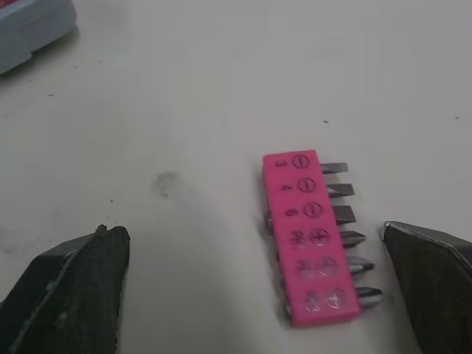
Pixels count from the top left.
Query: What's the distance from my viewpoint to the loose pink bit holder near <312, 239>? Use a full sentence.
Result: The loose pink bit holder near <312, 239> has a depth from the camera of 92 mm.
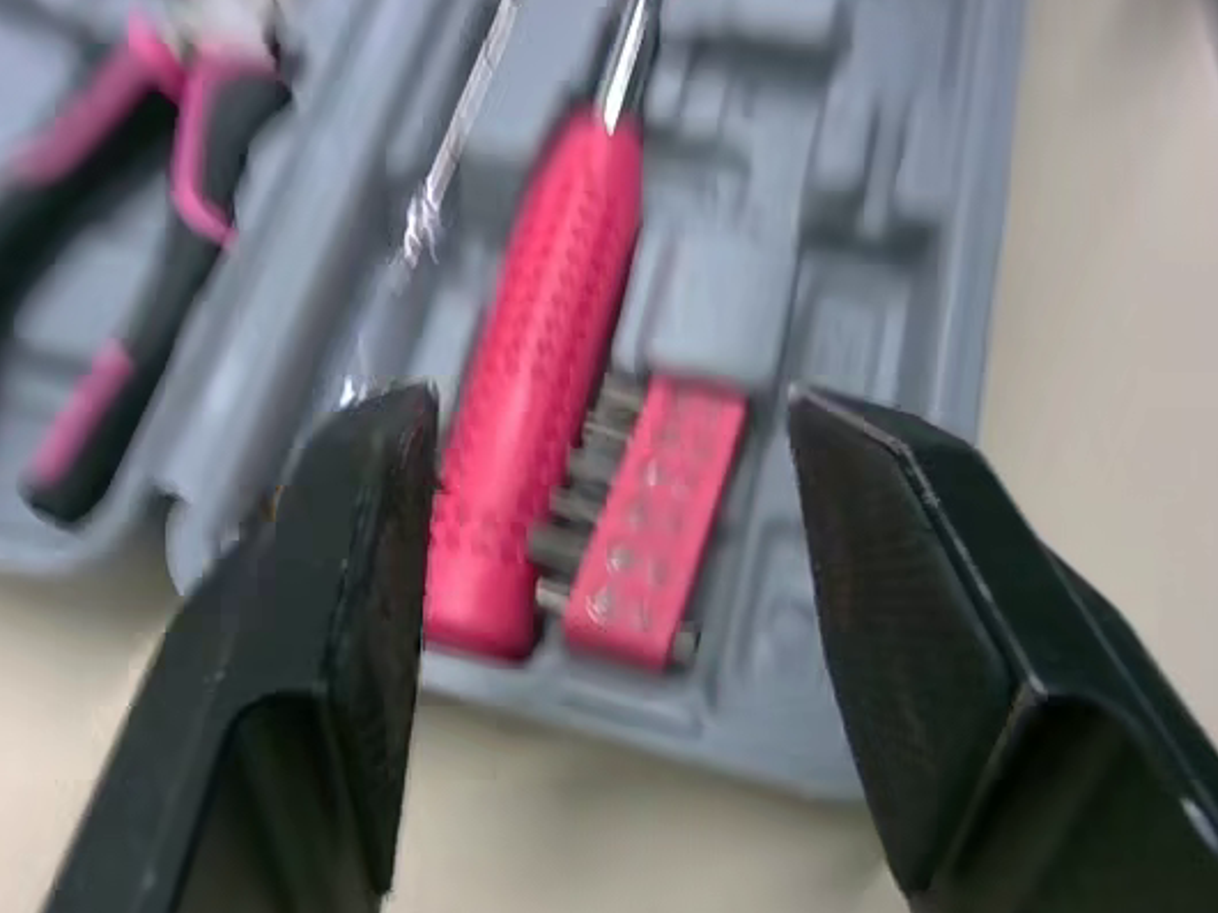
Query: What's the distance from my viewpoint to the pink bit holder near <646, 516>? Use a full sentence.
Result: The pink bit holder near <646, 516> has a depth from the camera of 147 mm.
